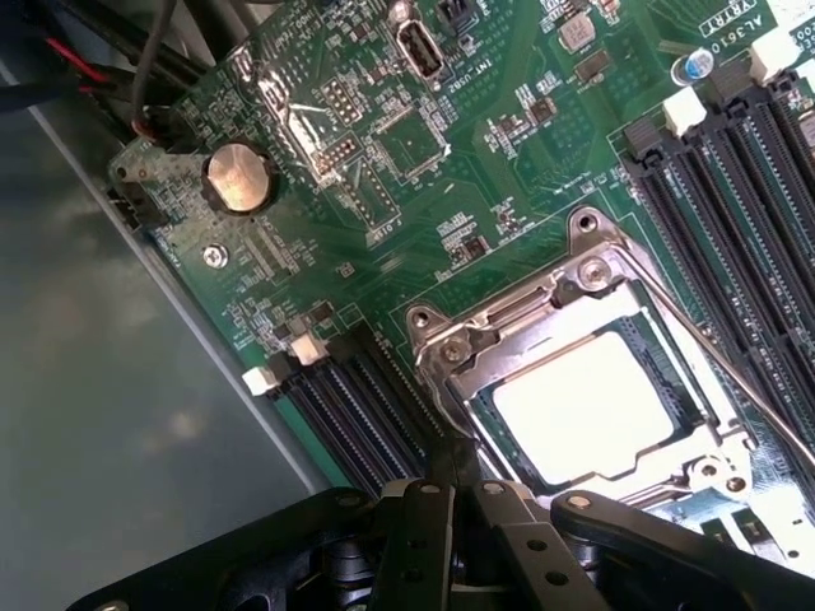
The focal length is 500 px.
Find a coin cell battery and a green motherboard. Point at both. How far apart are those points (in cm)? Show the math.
Coin cell battery: pixel (237, 175), depth ≈ 14.8 cm
Green motherboard: pixel (381, 242), depth ≈ 15.2 cm
Gap across the image ≈ 4.7 cm
Depth gap = 15.2 - 14.8 = 0.4 cm
Distance = sqrt(gap across the image^2 + depth gap^2) = sqrt(4.7^2 + 0.4^2) = 4.7 cm
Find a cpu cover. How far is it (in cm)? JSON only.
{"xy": [546, 318], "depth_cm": 14.2}
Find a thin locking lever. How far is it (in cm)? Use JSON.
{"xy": [704, 343], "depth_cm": 14.0}
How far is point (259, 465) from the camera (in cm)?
16.1
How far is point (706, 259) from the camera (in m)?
0.133
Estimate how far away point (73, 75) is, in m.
0.132
